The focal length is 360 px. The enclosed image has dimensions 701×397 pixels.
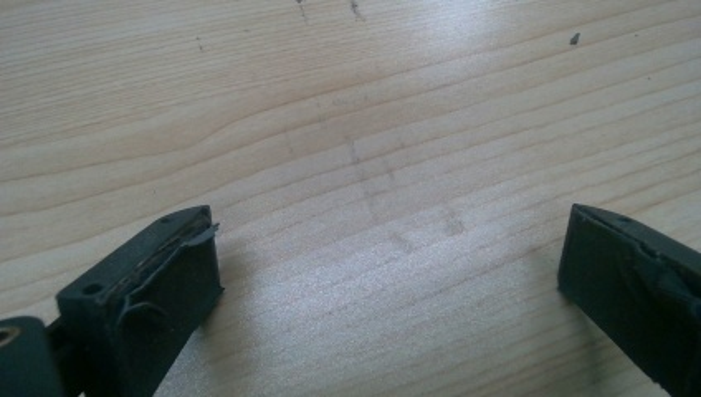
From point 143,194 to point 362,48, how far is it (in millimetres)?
93

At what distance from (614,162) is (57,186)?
7.08 inches

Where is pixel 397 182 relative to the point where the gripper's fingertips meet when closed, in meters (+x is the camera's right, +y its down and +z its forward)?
(0.005, -0.013, 0.001)

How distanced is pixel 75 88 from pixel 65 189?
0.042 m

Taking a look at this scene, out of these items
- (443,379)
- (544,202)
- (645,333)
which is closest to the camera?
(645,333)

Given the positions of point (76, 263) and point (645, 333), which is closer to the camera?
point (645, 333)

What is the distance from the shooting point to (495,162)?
0.389 feet

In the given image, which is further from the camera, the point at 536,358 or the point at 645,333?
the point at 536,358

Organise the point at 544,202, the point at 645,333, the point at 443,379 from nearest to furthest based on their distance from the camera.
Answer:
the point at 645,333, the point at 443,379, the point at 544,202

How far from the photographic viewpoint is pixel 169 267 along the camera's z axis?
0.224 ft

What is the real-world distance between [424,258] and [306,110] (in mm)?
64

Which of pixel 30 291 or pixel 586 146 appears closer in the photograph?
pixel 30 291

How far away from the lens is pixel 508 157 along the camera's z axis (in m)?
0.119

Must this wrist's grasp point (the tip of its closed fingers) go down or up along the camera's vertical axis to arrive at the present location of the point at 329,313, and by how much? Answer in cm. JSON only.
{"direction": "down", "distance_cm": 2.4}

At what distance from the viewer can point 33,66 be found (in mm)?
133

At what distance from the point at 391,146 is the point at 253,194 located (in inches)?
1.86

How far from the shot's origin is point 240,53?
136mm

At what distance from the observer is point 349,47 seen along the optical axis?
0.453ft

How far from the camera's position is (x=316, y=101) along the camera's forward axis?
0.127 metres

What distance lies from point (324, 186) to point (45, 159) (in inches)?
3.57

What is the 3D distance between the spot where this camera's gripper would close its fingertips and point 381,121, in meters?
0.036

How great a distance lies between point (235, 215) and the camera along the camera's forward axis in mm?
108

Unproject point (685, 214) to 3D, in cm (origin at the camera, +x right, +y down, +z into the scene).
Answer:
(10.4, 0.5, 11.1)

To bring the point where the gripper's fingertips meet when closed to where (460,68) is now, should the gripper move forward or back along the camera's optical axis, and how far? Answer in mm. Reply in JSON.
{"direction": "forward", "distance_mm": 21}

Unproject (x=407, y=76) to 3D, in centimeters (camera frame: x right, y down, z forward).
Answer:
(2.1, -4.5, 13.2)

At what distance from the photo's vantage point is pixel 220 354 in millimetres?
93

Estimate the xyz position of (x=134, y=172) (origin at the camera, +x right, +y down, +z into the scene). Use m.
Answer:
(-0.068, -0.008, 0.113)
